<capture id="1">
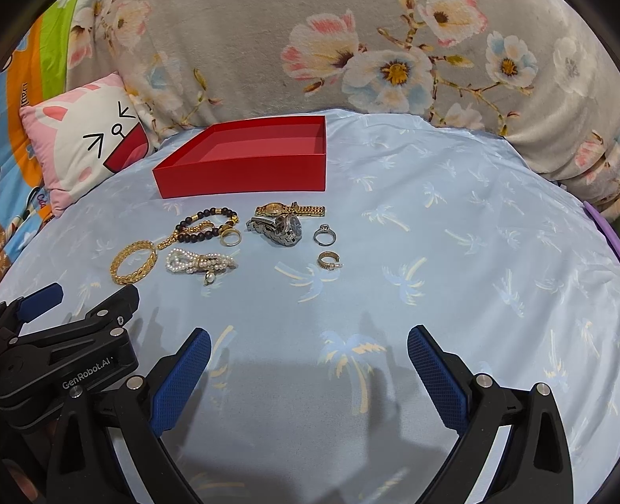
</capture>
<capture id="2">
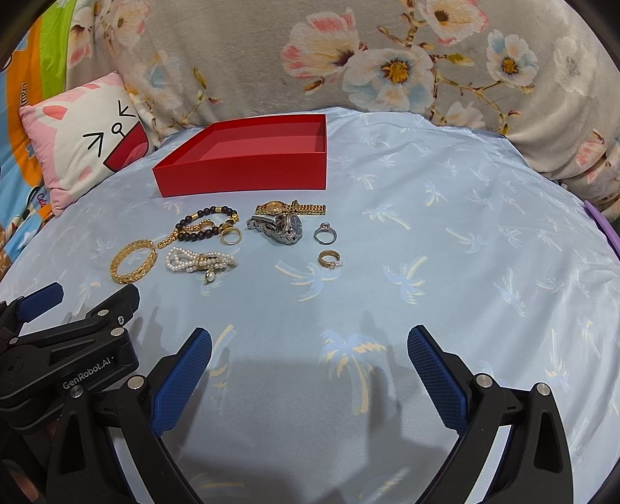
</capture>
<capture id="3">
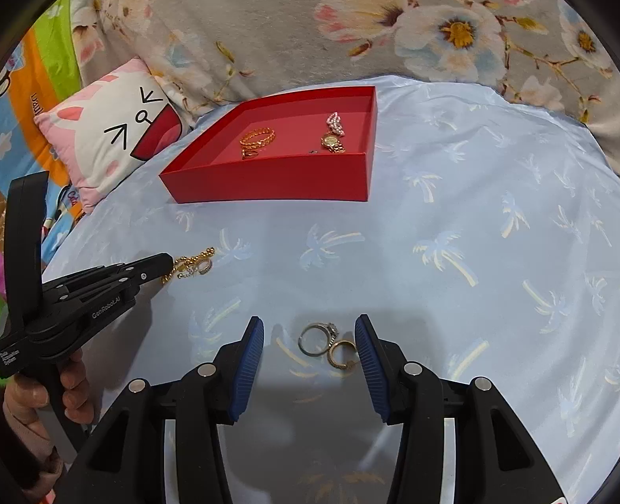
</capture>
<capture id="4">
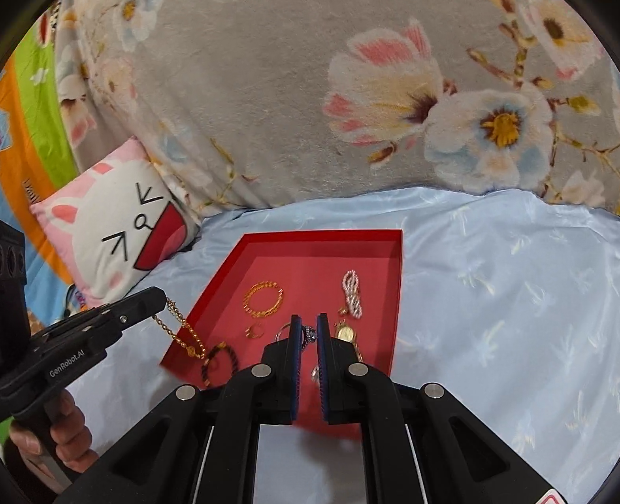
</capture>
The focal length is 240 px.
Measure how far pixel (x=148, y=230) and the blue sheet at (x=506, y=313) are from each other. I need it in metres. 0.663 m.
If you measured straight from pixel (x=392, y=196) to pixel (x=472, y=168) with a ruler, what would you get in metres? 0.146 m.
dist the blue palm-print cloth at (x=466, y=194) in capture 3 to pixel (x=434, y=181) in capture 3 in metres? 0.036 m.
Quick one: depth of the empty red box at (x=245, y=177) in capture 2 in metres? 0.288 m.
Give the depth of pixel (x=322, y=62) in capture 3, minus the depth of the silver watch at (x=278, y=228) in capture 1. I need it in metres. 0.172 m.
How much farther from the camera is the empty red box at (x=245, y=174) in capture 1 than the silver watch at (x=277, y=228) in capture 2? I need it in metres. 0.062 m.
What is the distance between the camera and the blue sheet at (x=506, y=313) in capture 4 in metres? 0.199 m.
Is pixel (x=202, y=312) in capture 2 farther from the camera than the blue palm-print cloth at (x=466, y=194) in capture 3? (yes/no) No.
